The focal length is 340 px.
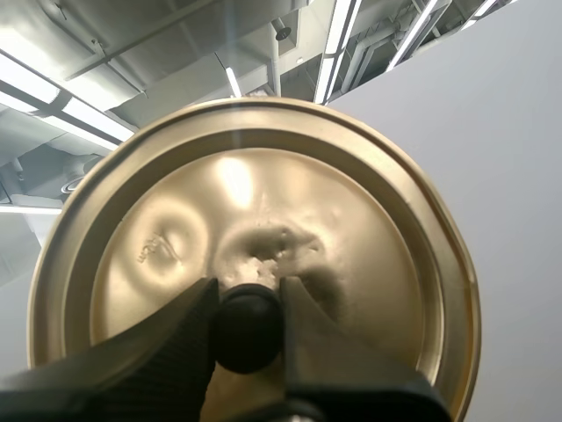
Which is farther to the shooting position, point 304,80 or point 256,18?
point 304,80

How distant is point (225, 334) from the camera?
0.115 m

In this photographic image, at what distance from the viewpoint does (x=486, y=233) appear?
38.5cm

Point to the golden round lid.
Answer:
(369,221)

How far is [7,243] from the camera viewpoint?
2.134m

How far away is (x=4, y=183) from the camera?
7.554ft

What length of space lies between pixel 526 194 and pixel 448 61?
0.179 meters

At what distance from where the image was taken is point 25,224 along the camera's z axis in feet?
7.142

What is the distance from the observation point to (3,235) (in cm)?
213.6

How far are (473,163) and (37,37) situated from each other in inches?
73.33

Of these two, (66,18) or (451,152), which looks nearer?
(451,152)

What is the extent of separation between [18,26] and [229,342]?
1.897 m

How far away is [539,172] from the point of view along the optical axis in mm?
387

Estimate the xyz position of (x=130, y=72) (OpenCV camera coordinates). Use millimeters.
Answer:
(-894, -768, 1960)

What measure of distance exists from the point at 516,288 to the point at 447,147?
0.574 feet

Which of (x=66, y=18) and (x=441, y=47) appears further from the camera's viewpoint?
(x=66, y=18)

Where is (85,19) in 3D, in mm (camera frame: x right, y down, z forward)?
(-892, -830, 1513)

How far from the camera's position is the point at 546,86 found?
395 mm
